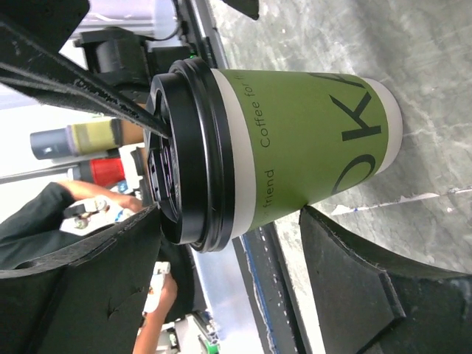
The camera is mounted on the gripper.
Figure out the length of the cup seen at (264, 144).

Estimated 4.9 inches.

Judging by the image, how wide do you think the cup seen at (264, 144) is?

Just about 2.7 inches.

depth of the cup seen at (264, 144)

4.4 inches, roughly.

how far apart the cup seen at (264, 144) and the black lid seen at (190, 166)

Somewhere around 1.1 inches.

